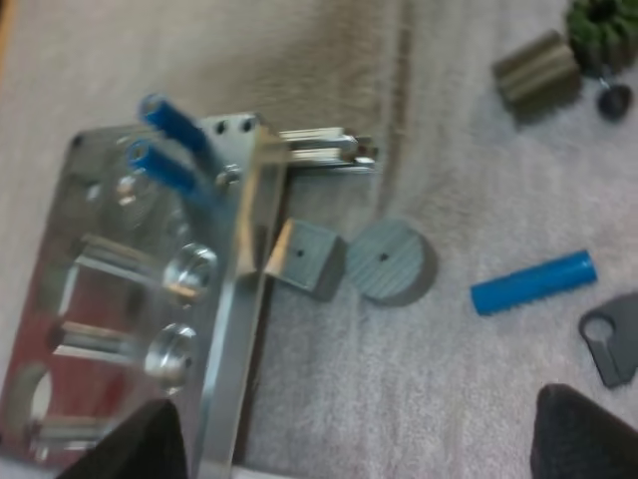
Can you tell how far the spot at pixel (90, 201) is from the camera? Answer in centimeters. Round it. 45 cm
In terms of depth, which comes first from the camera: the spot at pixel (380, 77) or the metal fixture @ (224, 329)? the metal fixture @ (224, 329)
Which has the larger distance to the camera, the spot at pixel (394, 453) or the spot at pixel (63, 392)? the spot at pixel (63, 392)
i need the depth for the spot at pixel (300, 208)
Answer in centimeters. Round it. 43 cm
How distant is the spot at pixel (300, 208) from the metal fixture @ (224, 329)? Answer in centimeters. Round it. 11 cm
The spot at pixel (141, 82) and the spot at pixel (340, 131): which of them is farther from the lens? the spot at pixel (141, 82)
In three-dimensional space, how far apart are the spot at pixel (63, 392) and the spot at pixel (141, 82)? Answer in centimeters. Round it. 29 cm
